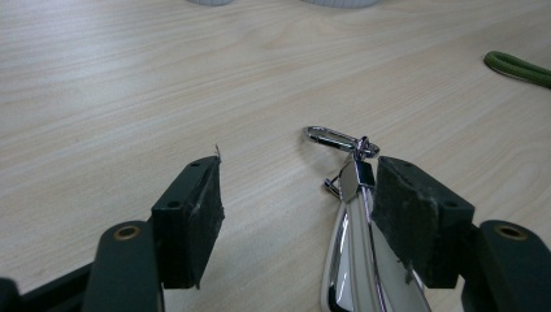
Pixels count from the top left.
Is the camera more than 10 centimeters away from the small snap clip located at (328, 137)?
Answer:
Yes.
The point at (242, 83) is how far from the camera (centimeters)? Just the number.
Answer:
19
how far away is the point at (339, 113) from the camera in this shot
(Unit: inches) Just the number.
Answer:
7
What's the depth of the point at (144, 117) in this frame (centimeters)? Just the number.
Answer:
16
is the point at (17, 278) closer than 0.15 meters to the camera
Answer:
Yes.
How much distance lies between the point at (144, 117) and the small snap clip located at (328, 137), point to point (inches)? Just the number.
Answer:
4
